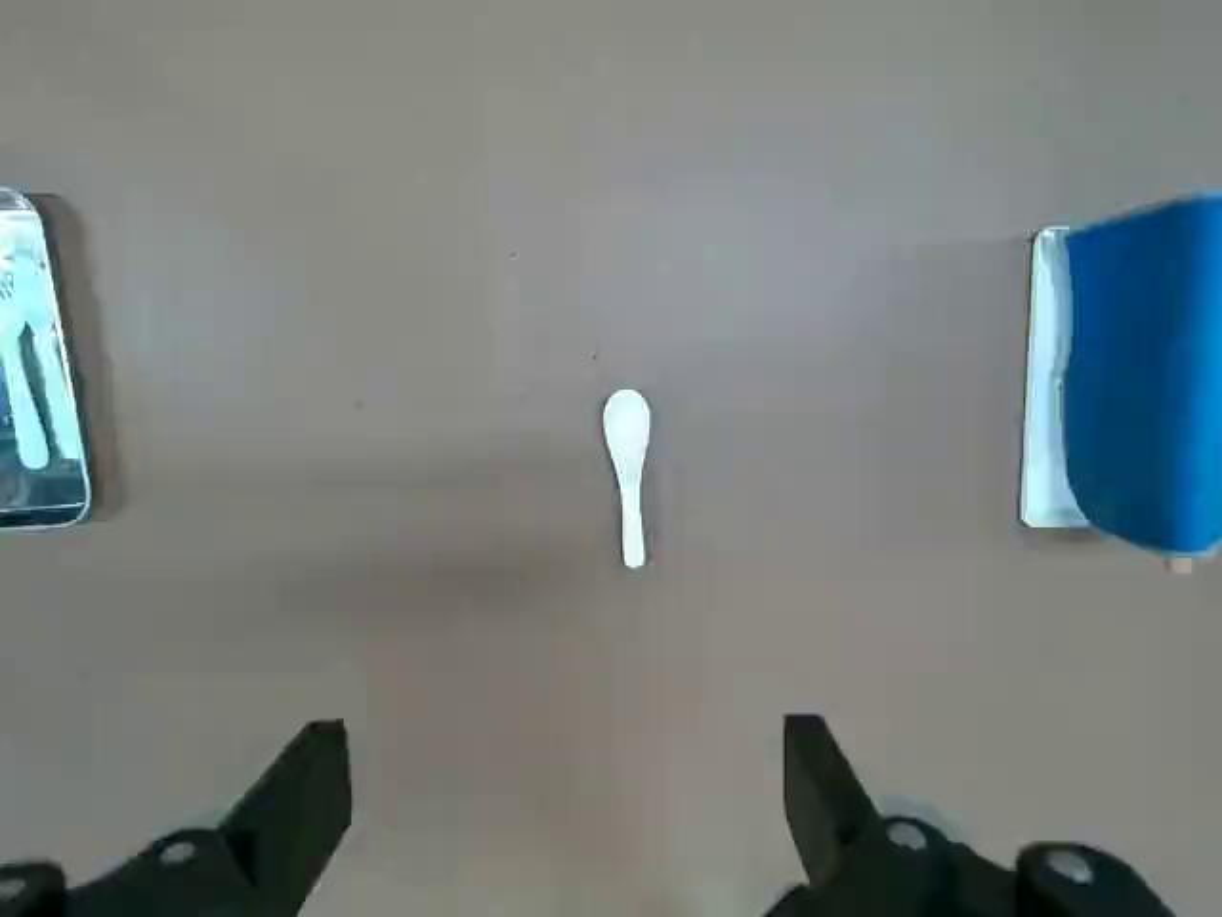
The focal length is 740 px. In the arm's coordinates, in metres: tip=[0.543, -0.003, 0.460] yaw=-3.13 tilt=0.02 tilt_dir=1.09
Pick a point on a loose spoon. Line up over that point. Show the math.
Loose spoon: pixel (629, 476)
Going straight down, the gripper lands at: (610, 455)
Offset right in the image: about 0.015 m
Offset up in the image: about -0.016 m
Image right, in the arm's axes = (cos(yaw), sin(yaw)) = (cos(-3.13), sin(-3.13)) = (-1.000, -0.012)
Image up, in the arm's axes = (-sin(yaw), cos(yaw)) = (0.012, -1.000)
Move = offset right * image right + offset up * image up = 0.015 * (-1.000, -0.012) + (-0.016) * (0.012, -1.000) = (-0.015, 0.016) m
Goal = tip + move = (0.543, -0.003) + (-0.015, 0.016) = (0.528, 0.013) m
Length of the move = sqrt((-0.015)^2 + 0.016^2) = 0.022 m
Lined up before moving (within 0.02 m)? 0.022 >= 0.02, so no
